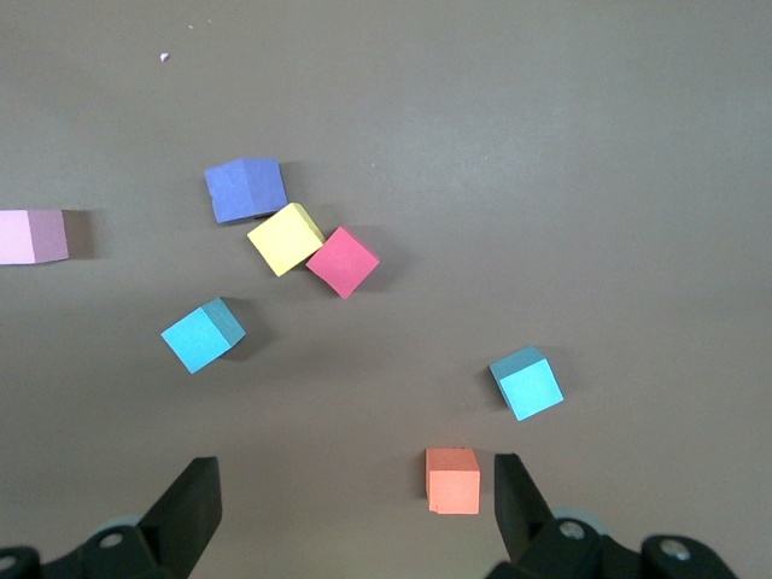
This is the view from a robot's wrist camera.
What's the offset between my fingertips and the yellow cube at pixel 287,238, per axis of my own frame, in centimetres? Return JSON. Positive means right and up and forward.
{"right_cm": -9.8, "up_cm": 7.7, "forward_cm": 36.8}

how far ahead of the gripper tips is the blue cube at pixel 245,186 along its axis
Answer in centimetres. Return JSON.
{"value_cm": 35.4}

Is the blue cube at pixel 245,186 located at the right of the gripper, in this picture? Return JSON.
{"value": false}

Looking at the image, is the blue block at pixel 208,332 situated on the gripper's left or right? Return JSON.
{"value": "left"}

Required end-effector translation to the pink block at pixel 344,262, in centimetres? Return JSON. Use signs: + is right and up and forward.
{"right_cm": -3.6, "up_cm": 5.0, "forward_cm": 37.5}

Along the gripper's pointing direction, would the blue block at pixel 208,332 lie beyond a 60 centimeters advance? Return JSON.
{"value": false}

